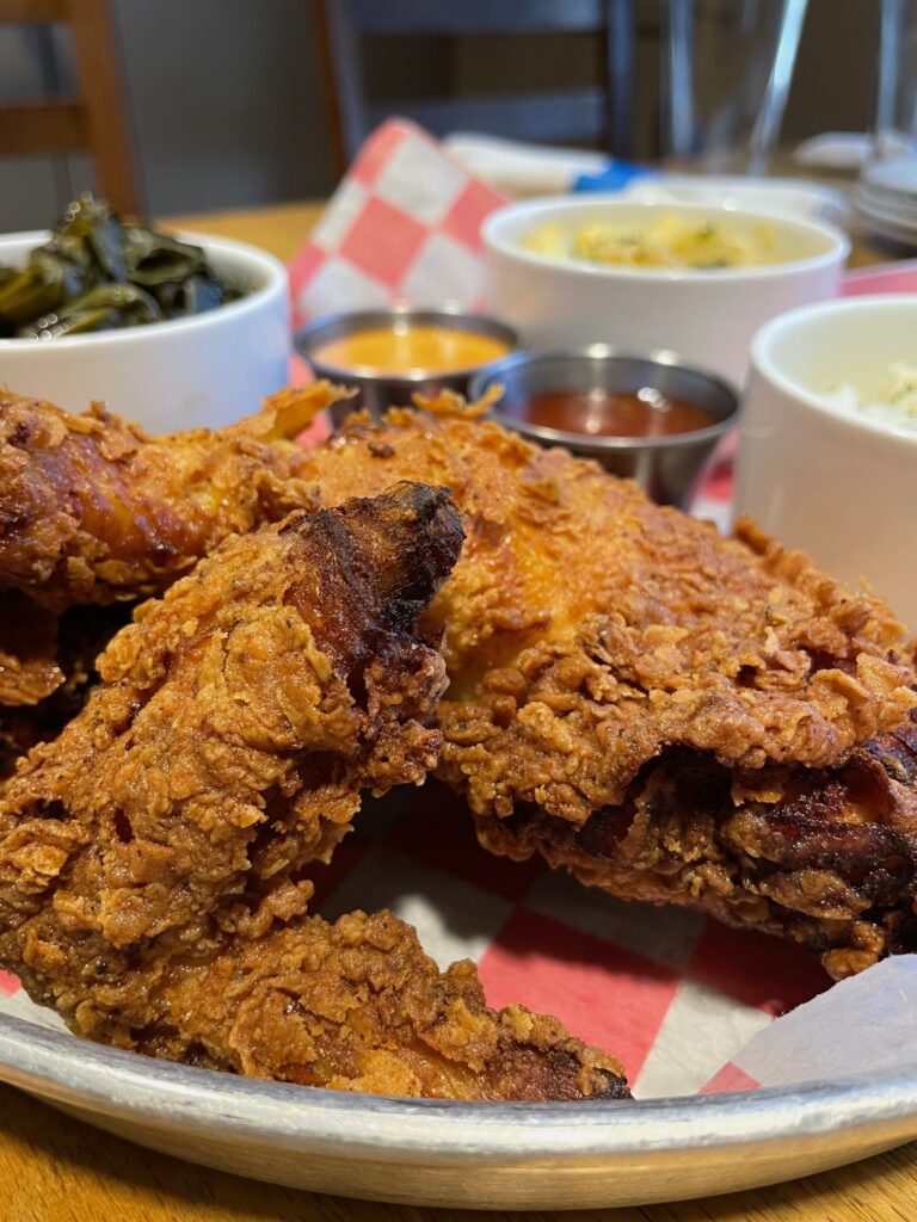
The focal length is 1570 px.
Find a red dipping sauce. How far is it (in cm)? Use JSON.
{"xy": [613, 413], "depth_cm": 42.1}
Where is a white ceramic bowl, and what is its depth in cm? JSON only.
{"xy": [652, 291], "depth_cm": 43.1}
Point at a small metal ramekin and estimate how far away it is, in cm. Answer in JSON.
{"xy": [620, 375], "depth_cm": 43.2}
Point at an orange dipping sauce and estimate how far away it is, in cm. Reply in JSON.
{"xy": [410, 350], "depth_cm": 46.1}
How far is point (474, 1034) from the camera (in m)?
0.266
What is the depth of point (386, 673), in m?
0.263
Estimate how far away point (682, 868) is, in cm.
27.8
